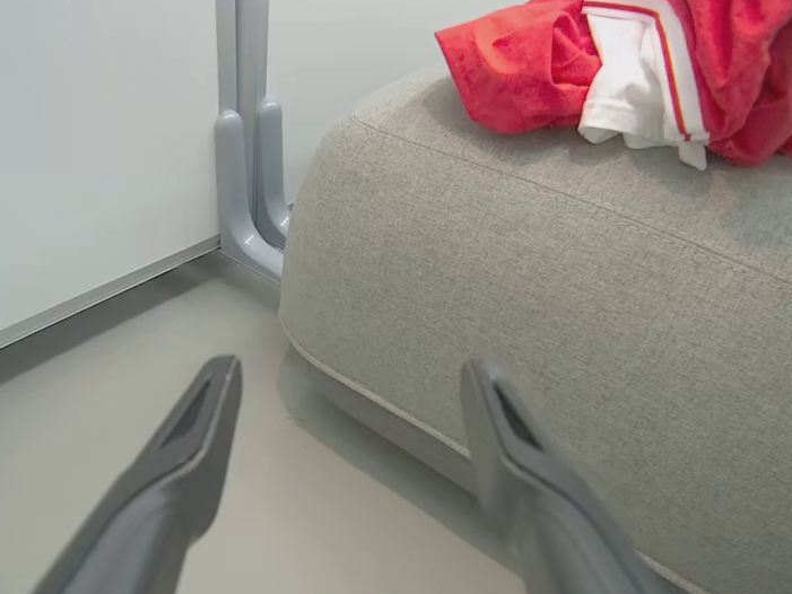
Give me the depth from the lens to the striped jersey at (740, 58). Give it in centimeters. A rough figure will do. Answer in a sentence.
Seen from the camera, the striped jersey at (740, 58) lies at a depth of 28 cm.

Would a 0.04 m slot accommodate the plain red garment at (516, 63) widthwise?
no

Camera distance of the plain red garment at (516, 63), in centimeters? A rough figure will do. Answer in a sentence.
The plain red garment at (516, 63) is at a depth of 33 cm.

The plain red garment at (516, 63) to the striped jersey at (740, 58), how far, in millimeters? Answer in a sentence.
The segment joining the plain red garment at (516, 63) and the striped jersey at (740, 58) has a length of 116 mm.

